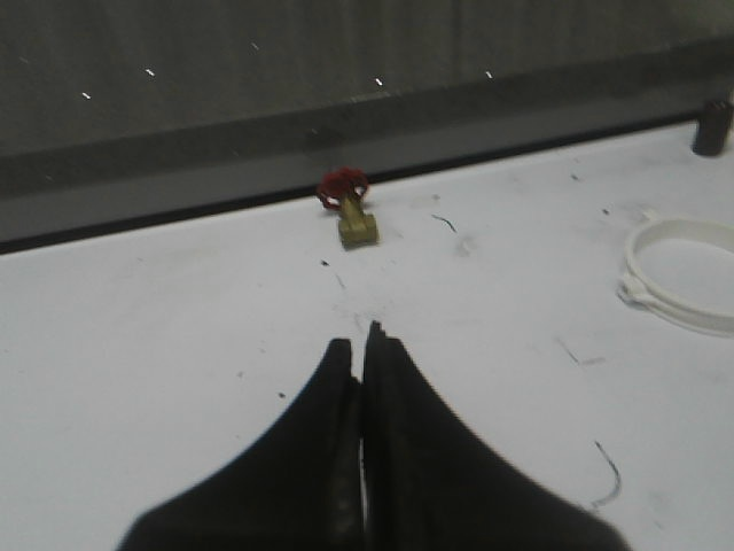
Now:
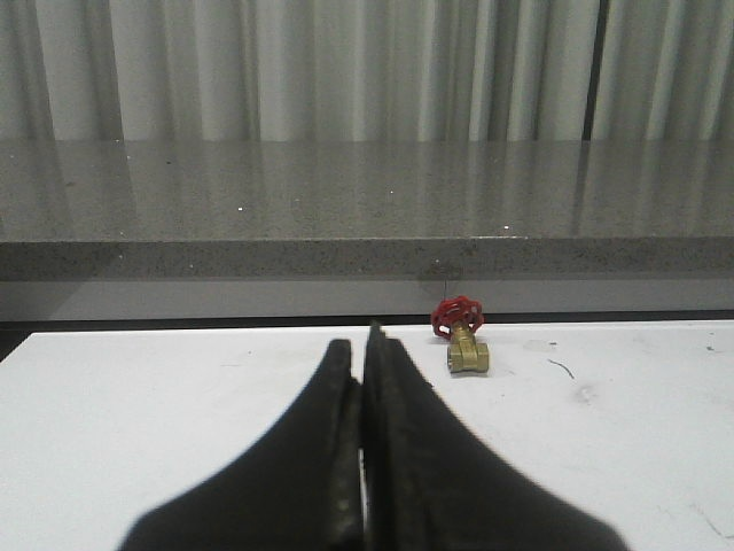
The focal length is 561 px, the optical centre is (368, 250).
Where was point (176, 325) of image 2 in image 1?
[49, 240]
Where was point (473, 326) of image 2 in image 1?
[359, 194]
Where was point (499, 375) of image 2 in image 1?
[388, 241]
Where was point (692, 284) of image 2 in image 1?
[559, 114]
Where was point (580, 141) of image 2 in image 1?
out of view
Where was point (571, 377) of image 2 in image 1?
[453, 230]
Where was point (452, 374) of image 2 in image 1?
[345, 248]
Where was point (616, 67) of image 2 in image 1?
out of view
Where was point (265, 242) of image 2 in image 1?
[123, 140]
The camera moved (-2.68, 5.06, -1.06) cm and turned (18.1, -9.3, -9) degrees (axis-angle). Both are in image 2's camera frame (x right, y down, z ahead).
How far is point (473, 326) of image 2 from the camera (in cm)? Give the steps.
Same point in image 1: (359, 194)
Lens distortion: small
Without the rotation = (359, 194) rotated by (-18.1, 9.3, 9) degrees = (447, 380)
Shift in y = 380 - 326 = 54 px
Pixels from centre = 380 - 250 = 130 px
Depth = (focal length × move down - pixels from centre × move ahead) / shift = (561 × 5.06 - 130 × (-1.06)) / 54 = (2838.66 - (-137.8)) / 54 = 2976.46 / 54 = 55.1 cm
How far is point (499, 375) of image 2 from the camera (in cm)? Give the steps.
Same point in image 1: (388, 241)
Lens distortion: small
Without the rotation = (388, 241) rotated by (-18.1, 9.3, 9) degrees = (471, 436)
Shift in y = 436 - 375 = 61 px
Pixels from centre = 436 - 250 = 186 px
Depth = (focal length × move down - pixels from centre × move ahead) / shift = (561 × 5.06 - 186 × (-1.06)) / 61 = (2838.66 - (-197.16)) / 61 = 3035.82 / 61 = 49.8 cm
